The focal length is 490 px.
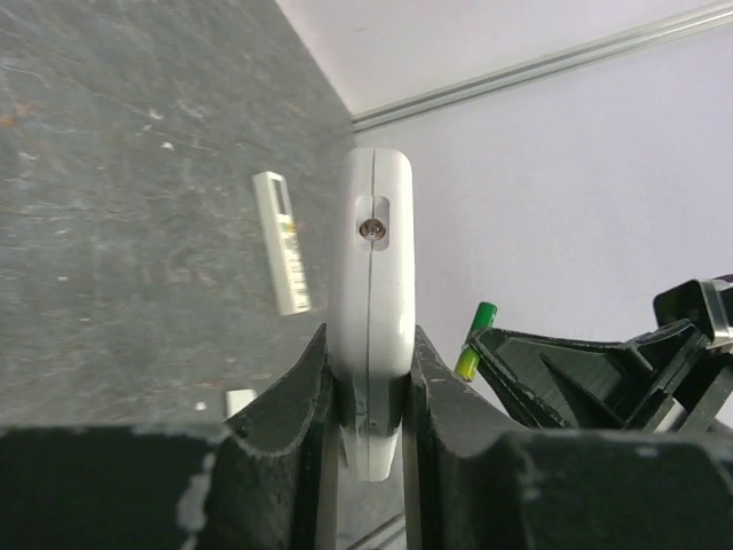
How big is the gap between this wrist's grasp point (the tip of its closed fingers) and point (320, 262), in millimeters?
498

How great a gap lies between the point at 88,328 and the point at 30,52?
0.538 ft

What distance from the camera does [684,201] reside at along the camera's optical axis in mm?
768

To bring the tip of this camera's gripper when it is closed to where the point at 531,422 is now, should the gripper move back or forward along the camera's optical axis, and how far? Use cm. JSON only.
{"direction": "forward", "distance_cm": 9.2}

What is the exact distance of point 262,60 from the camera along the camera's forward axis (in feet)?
1.98

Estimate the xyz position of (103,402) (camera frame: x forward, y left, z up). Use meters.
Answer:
(0.286, 0.151, -0.074)

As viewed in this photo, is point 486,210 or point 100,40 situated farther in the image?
point 486,210

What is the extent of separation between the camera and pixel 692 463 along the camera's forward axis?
0.03 metres

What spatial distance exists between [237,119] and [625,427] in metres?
0.45

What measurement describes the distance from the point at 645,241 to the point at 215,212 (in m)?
0.67

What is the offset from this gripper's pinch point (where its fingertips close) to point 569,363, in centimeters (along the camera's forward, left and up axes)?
(10.2, -10.3, -2.6)

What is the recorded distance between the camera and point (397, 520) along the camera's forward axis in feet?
2.33

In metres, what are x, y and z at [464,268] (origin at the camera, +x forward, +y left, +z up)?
(0.865, -0.173, 0.011)

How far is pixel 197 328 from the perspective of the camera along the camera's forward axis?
1.249 feet

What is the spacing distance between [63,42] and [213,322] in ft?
0.71

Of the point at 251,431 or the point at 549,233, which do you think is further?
the point at 549,233

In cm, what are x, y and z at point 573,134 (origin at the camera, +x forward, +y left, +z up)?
(85.8, -36.5, 24.8)

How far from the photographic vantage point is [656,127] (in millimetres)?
811

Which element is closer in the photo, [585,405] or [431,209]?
[585,405]

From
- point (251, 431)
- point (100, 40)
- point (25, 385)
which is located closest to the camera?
point (251, 431)

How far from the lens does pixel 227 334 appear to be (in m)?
0.42

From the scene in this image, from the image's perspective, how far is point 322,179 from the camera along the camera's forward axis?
2.349 feet

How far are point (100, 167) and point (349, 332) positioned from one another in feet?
0.96

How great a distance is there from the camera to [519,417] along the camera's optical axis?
0.25m

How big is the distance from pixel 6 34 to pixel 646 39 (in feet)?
3.06

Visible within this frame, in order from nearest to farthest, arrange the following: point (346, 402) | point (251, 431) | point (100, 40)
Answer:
point (251, 431), point (346, 402), point (100, 40)

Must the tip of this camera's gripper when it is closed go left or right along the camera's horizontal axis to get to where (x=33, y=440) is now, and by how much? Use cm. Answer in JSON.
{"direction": "left", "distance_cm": 2.5}
